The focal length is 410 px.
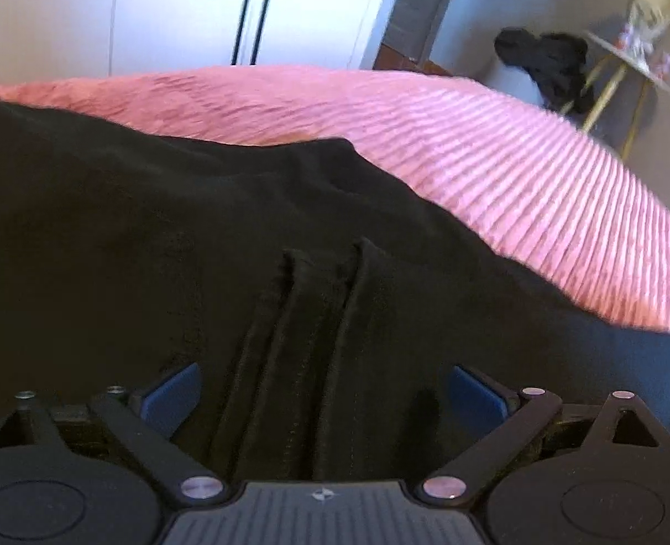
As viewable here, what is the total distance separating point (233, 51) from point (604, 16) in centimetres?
175.6

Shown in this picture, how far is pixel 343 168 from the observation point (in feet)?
0.972

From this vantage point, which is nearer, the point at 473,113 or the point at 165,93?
the point at 165,93

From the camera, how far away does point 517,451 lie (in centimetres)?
7.2

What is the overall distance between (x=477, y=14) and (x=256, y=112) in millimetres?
2353

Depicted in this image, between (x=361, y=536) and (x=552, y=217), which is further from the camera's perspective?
(x=552, y=217)

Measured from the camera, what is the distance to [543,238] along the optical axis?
33.3 centimetres

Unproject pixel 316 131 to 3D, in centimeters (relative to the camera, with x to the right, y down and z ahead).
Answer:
(-1.6, -12.6, 36.2)

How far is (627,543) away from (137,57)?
132.7 centimetres

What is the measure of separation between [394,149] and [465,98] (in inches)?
11.05

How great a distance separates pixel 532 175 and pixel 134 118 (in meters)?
0.417

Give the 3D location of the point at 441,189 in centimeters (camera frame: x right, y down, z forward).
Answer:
(8.9, -6.9, 33.9)

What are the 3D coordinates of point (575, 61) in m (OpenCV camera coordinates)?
(1.126, -0.984, 1.535)

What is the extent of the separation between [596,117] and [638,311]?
4.932ft

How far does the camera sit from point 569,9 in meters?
1.582

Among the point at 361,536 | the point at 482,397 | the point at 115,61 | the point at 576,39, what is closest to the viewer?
the point at 361,536

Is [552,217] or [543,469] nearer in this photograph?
[543,469]

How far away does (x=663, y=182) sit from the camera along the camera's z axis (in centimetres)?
146.3

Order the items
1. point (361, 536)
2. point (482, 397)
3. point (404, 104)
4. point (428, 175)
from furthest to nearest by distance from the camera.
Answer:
point (404, 104)
point (428, 175)
point (482, 397)
point (361, 536)

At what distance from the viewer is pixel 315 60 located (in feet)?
4.328

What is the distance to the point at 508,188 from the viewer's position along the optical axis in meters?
0.382

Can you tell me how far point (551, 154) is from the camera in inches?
19.72

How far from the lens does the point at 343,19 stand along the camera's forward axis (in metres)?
1.242
